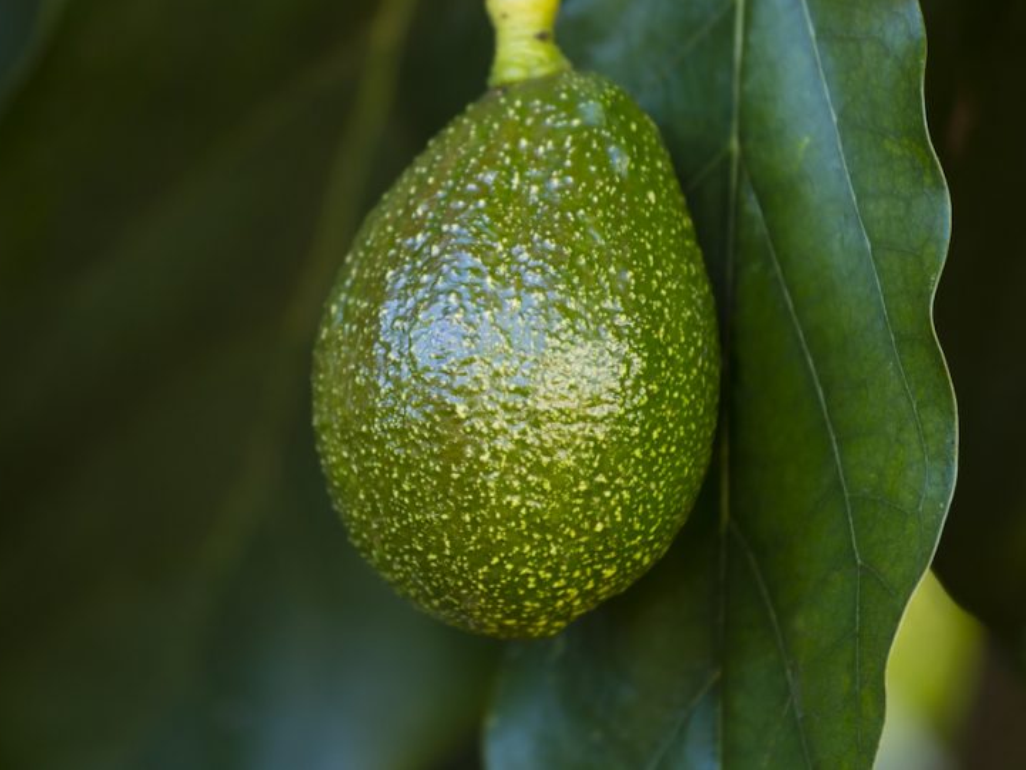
**Question:** Determine the distance from the spot at (x=885, y=192) to the green avocado fruit at (x=522, y=362). Give it in millimeters. Roughly is fine. Number only.
**Answer:** 61

**Question:** How much farther off is the spot at (x=988, y=514) than the spot at (x=885, y=192)? Give it in millimeters. Roughly is fine. Number only.
**Answer:** 99

**Question:** How far into the scene is the green avocado fruit at (x=522, y=362), counting from the camera? Give it in millimeters. Roughly is fine. Number only.
**Answer:** 362

